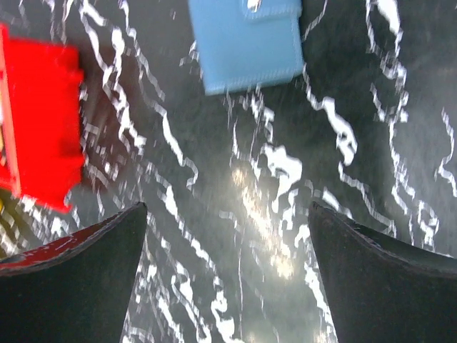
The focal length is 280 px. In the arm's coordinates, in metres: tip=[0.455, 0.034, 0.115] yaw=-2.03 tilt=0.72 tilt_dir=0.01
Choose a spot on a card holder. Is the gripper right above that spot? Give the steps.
Card holder: pixel (248, 39)
Where the gripper would land: (273, 169)
Offset right in the picture ≈ -0.017 m
Offset up in the picture ≈ 0.101 m
Picture right, in the arm's axes = (cos(yaw), sin(yaw)) = (cos(-2.03), sin(-2.03)) = (-0.443, -0.896)
Picture up, in the arm's axes = (-sin(yaw), cos(yaw)) = (0.896, -0.443)
Move = offset right × picture right + offset up × picture up = -0.017 × (-0.443, -0.896) + 0.101 × (0.896, -0.443) = (0.098, -0.030) m
Goal = tip + move = (0.455, 0.034) + (0.098, -0.030) = (0.553, 0.004) m
Distance to move = √(0.098² + (-0.030)²) = 0.102 m
Lined up (within 0.02 m)? 0.102 ≥ 0.02, so no
